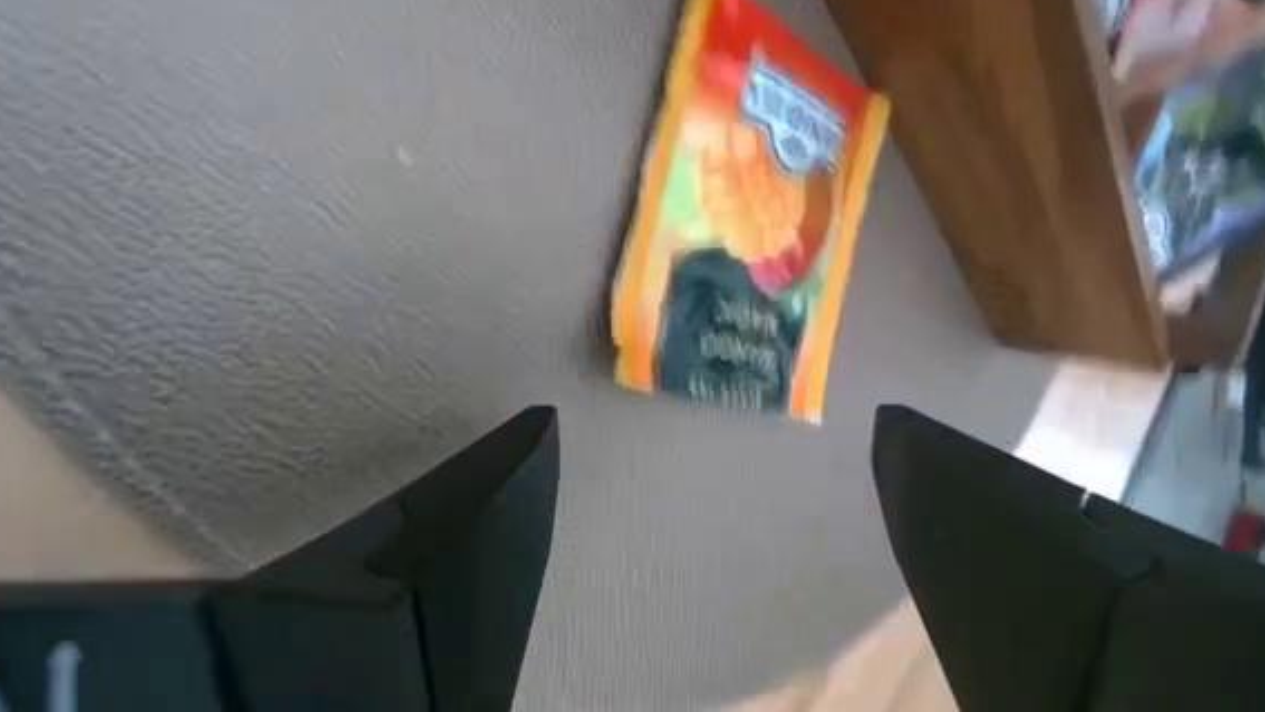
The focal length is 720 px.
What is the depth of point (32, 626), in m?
0.034
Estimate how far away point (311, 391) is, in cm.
9.3
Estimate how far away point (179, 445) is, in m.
0.084
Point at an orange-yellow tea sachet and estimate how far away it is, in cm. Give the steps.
Pixel: (748, 199)
Edge pixels: (705, 399), (789, 27)
Size in the image = sqrt((789 - 705)^2 + (399 - 27)^2) = 381 px
True size ≈ 7.1 cm
Distance = focal length * true size / size in the image = 720 * 7.1 / 381 = 13.4 cm
